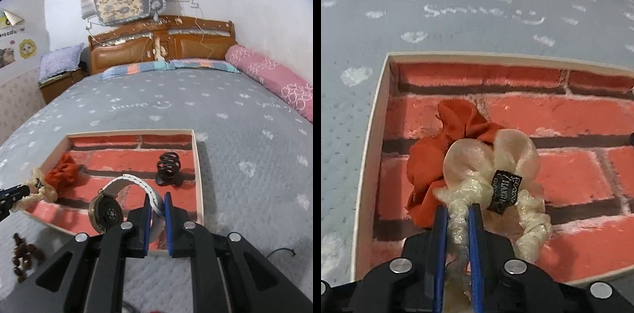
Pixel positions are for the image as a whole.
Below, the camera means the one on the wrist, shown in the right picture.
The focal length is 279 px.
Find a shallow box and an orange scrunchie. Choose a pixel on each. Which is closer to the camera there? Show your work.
Shallow box: pixel (368, 169), depth ≈ 18.3 cm
Orange scrunchie: pixel (453, 129), depth ≈ 20.5 cm
Comparison: 18.3 < 20.5
Closer: shallow box
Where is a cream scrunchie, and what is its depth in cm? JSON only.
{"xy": [489, 169], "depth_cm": 13.5}
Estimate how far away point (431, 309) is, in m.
0.062
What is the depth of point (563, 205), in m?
0.206
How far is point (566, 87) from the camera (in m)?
0.319
